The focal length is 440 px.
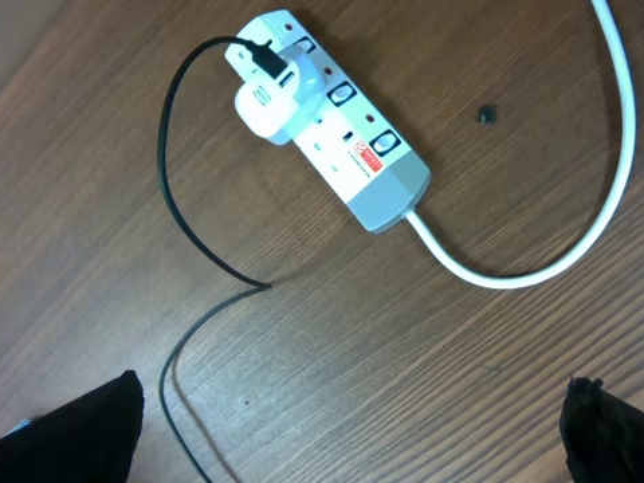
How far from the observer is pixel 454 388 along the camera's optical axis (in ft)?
1.058

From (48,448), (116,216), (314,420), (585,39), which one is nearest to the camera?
(48,448)

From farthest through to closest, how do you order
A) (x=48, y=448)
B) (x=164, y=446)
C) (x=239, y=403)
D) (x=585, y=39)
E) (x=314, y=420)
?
1. (x=164, y=446)
2. (x=239, y=403)
3. (x=314, y=420)
4. (x=585, y=39)
5. (x=48, y=448)

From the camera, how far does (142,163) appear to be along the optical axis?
43.3 cm

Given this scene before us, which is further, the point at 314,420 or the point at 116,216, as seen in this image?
the point at 116,216

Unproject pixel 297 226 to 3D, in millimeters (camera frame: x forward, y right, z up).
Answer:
(372, -20, 13)

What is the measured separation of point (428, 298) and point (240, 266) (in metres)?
0.166

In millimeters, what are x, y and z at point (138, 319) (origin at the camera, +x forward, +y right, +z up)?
(426, -173, -75)

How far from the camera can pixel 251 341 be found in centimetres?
38.4

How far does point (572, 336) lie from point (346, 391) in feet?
0.575

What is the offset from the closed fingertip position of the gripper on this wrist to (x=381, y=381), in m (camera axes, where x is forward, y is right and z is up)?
(0.248, 0.041, -0.076)

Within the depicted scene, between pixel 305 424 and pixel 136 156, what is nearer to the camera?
pixel 305 424

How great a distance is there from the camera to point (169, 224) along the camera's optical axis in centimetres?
41.9

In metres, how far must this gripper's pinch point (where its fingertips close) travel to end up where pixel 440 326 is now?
0.250

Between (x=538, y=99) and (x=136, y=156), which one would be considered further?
(x=136, y=156)

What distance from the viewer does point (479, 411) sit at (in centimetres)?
31.6

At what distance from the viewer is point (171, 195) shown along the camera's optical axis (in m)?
0.411

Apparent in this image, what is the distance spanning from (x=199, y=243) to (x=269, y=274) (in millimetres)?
74

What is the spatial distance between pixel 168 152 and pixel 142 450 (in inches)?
11.09

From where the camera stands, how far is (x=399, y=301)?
0.340 m

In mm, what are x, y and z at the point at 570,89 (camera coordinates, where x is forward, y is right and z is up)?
(301, 180, 111)

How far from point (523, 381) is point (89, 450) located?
30.1cm

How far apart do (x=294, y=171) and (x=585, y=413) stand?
0.317 m

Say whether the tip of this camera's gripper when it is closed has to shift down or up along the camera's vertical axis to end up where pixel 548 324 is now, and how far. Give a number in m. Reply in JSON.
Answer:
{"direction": "down", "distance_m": 0.025}

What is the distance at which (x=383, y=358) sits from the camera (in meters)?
0.342

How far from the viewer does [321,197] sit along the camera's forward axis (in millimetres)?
366

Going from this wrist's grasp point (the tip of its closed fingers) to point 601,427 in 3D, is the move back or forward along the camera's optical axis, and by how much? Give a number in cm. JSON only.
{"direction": "back", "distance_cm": 1.8}
